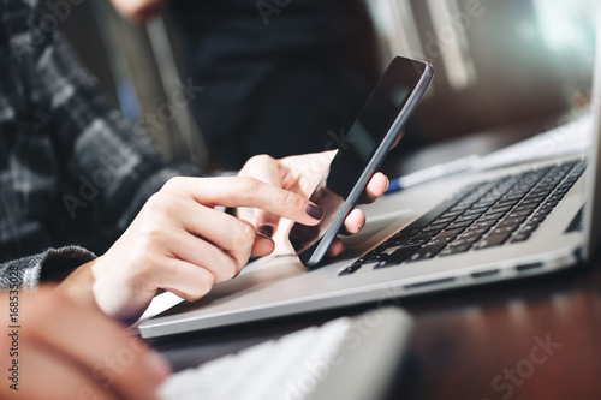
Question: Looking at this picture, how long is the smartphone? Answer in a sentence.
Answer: It measures roughly 13.0 centimeters.

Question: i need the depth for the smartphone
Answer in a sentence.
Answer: I'd estimate 48.2 centimeters.

